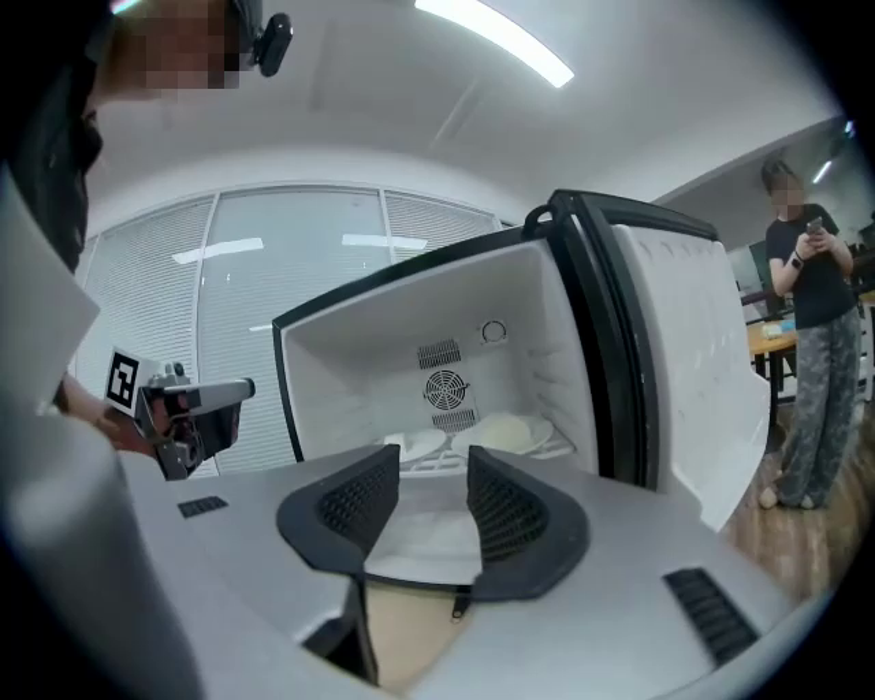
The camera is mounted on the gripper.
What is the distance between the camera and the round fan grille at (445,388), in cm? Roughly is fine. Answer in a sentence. It's about 42 cm away.
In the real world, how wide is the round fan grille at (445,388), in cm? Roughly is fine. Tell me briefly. About 8 cm across.
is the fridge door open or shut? Wide open
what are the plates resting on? A white wire rack
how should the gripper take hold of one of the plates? Pinch it gently by the rim and keep it level while lifting it clear.
